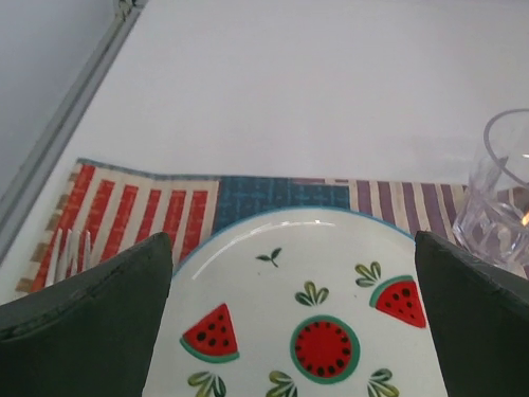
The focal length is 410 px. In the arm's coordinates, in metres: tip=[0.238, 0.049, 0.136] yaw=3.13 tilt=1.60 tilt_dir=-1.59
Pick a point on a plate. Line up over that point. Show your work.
Plate: pixel (293, 341)
Where the gripper would land: (286, 361)
Error right in the picture ≈ 0.005 m
Error up in the picture ≈ 0.012 m
Picture right, in the arm's axes = (cos(yaw), sin(yaw)) = (cos(3.13), sin(3.13)) = (-1.000, 0.012)
Picture up, in the arm's axes = (-sin(yaw), cos(yaw)) = (-0.012, -1.000)
Move = error right × picture right + error up × picture up = 0.005 × (-1.000, 0.012) + 0.012 × (-0.012, -1.000) = (-0.005, -0.012) m
Goal = tip + move = (0.238, 0.049) + (-0.005, -0.012) = (0.233, 0.037) m
Distance to move = √((-0.005)² + (-0.012)²) = 0.013 m
Lined up to begin with (within 0.02 m)? 0.013 < 0.02, so yes
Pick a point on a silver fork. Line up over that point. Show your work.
Silver fork: pixel (66, 246)
Where the gripper would land: (286, 361)
Error right in the picture ≈ -0.153 m
Error up in the picture ≈ 0.075 m
Picture right, in the arm's axes = (cos(yaw), sin(yaw)) = (cos(3.13), sin(3.13)) = (-1.000, 0.012)
Picture up, in the arm's axes = (-sin(yaw), cos(yaw)) = (-0.012, -1.000)
Move = error right × picture right + error up × picture up = -0.153 × (-1.000, 0.012) + 0.075 × (-0.012, -1.000) = (0.152, -0.077) m
Goal = tip + move = (0.238, 0.049) + (0.152, -0.077) = (0.390, -0.028) m
Distance to move = √(0.152² + (-0.077)²) = 0.170 m
Lined up to begin with (within 0.02 m)? 0.170 ≥ 0.02, so no
